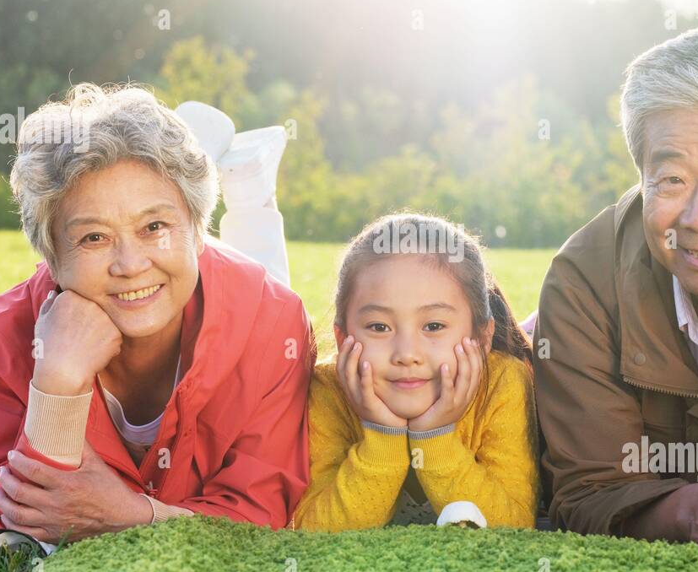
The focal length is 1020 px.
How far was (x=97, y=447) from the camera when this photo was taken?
10.8ft

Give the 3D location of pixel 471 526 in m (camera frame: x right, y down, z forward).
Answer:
(0.38, 0.75, 3.18)

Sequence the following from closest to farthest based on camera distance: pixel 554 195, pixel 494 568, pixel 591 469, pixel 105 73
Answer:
pixel 494 568 → pixel 591 469 → pixel 554 195 → pixel 105 73

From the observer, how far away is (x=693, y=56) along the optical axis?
9.76 ft

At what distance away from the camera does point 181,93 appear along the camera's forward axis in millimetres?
23884

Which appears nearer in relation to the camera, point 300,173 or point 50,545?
point 50,545

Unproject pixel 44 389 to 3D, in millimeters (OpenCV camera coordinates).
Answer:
(-890, 303, 3070)

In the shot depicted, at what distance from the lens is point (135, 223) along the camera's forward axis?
3102 millimetres

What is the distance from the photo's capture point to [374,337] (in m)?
3.30

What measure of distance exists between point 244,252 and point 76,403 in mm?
2420

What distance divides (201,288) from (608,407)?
1.37 meters

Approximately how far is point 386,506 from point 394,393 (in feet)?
1.28

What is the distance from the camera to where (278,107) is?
2625cm

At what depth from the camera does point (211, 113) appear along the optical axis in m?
5.26

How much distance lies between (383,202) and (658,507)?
19.1 m

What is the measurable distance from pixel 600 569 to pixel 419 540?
0.56 metres

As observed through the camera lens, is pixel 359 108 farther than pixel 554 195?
Yes

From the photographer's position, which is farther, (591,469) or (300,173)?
(300,173)

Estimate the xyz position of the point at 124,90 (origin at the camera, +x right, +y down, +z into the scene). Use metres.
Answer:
(-0.74, -0.65, 3.46)

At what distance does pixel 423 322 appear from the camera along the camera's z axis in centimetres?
330

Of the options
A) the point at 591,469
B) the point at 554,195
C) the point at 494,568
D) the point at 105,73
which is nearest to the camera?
the point at 494,568

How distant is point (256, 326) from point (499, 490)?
968 millimetres

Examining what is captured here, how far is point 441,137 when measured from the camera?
26561mm
